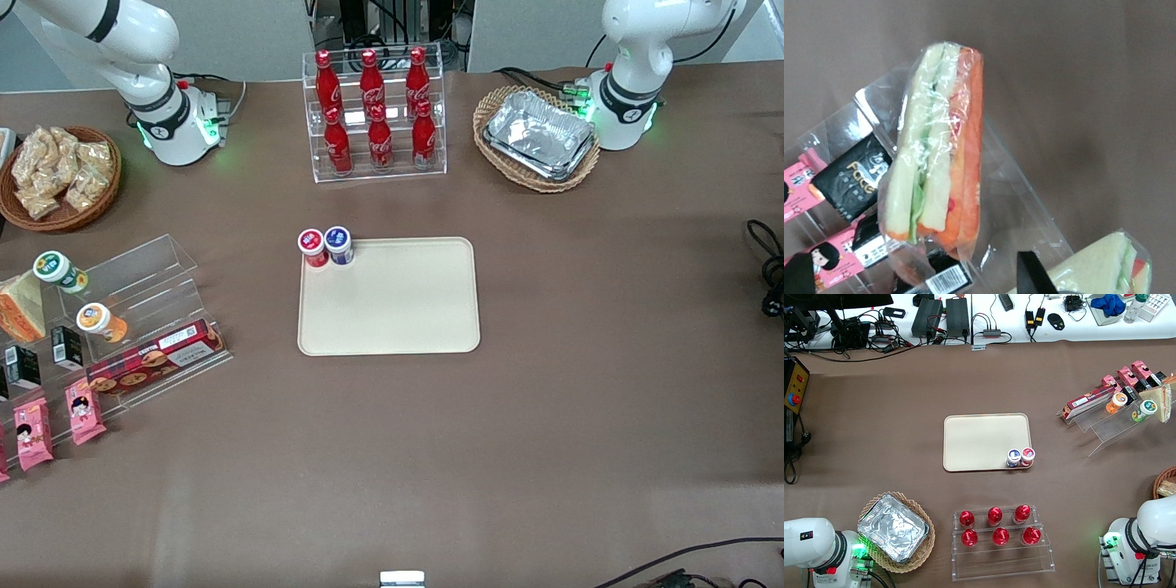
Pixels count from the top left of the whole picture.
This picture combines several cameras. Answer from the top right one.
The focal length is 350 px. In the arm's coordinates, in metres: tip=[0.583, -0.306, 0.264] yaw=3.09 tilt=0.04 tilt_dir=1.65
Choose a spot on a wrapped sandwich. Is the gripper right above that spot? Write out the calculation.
Wrapped sandwich: pixel (934, 156)
Where the gripper would land: (920, 242)
Offset right in the image ~ 0.007 m
Offset up in the image ~ 0.036 m
Image right, in the arm's axes = (cos(yaw), sin(yaw)) = (cos(3.09), sin(3.09)) = (-0.999, 0.052)
Image up, in the arm's axes = (-sin(yaw), cos(yaw)) = (-0.052, -0.999)
Move = offset right * image right + offset up * image up = 0.007 * (-0.999, 0.052) + 0.036 * (-0.052, -0.999) = (-0.009, -0.036) m
Goal = tip + move = (0.583, -0.306) + (-0.009, -0.036) = (0.574, -0.342) m
Length of the move = sqrt((-0.009)**2 + (-0.036)**2) = 0.037 m
Lined up (within 0.02 m)? 0.037 >= 0.02, so no
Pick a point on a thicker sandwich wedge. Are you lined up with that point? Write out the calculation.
Thicker sandwich wedge: pixel (1097, 275)
Where the gripper would land: (920, 242)
Offset right in the image ~ 0.126 m
Offset up in the image ~ -0.070 m
Image right, in the arm's axes = (cos(yaw), sin(yaw)) = (cos(3.09), sin(3.09)) = (-0.999, 0.052)
Image up, in the arm's axes = (-sin(yaw), cos(yaw)) = (-0.052, -0.999)
Move = offset right * image right + offset up * image up = 0.126 * (-0.999, 0.052) + (-0.070) * (-0.052, -0.999) = (-0.122, 0.076) m
Goal = tip + move = (0.583, -0.306) + (-0.122, 0.076) = (0.461, -0.230) m
Length of the move = sqrt((-0.122)**2 + 0.076**2) = 0.144 m
Lined up (within 0.02 m)? 0.144 >= 0.02, so no
